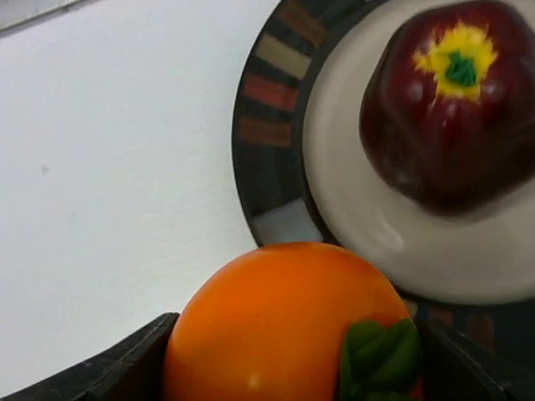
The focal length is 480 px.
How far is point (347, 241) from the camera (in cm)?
22.7
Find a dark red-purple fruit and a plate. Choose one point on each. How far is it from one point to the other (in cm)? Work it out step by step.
Dark red-purple fruit: at (462, 96), depth ≈ 14.6 cm
Plate: at (279, 91), depth ≈ 23.2 cm
Offset across the image ≈ 6.8 cm
Depth offset = 23.2 - 14.6 = 8.6 cm
Distance = √(offset across the image² + depth offset²) = √(6.8² + 8.6²) = 11.0 cm
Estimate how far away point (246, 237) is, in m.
0.246
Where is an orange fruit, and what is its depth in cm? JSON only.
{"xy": [286, 395], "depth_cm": 10.1}
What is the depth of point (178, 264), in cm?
25.1
